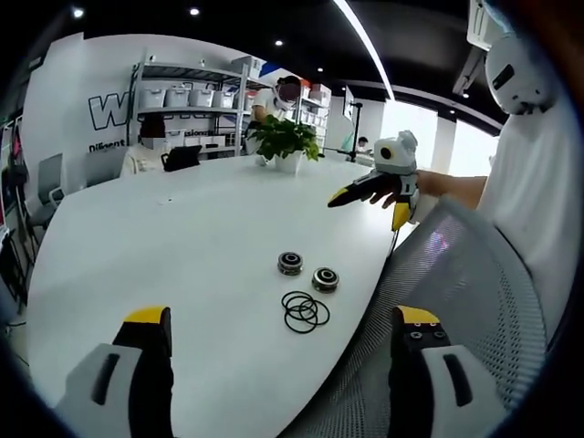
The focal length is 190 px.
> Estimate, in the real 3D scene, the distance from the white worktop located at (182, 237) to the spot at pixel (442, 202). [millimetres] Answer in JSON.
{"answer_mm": 543}
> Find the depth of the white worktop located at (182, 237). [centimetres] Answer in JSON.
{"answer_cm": 36.2}
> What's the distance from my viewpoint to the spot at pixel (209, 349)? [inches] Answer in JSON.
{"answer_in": 6.7}
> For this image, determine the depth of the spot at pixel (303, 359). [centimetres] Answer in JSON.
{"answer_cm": 17.8}
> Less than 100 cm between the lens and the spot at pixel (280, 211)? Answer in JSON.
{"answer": true}
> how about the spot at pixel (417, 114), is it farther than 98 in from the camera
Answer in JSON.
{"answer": true}
